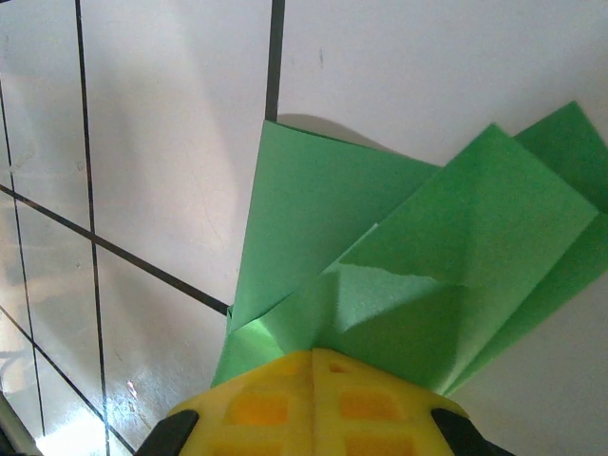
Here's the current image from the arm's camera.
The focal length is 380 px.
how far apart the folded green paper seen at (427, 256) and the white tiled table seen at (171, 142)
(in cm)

8.6 cm

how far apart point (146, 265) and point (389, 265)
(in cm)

10.0 cm

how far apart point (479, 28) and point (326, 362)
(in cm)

6.9 cm

